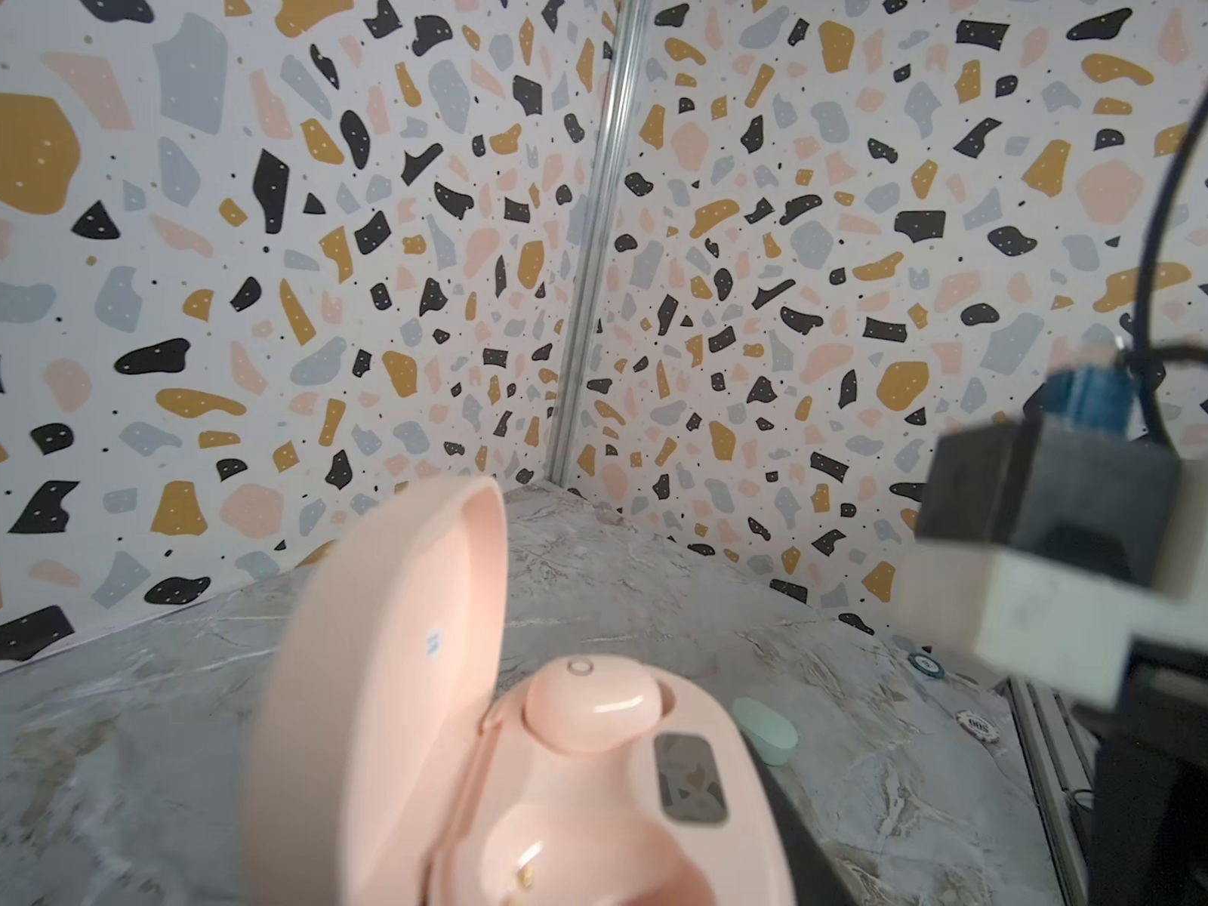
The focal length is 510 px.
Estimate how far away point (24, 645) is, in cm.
39.0
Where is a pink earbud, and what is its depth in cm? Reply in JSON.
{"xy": [591, 706], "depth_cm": 7.8}
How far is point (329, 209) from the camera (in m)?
0.474
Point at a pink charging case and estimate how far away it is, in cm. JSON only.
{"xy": [642, 822], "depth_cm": 6.3}
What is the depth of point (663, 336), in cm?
81.4
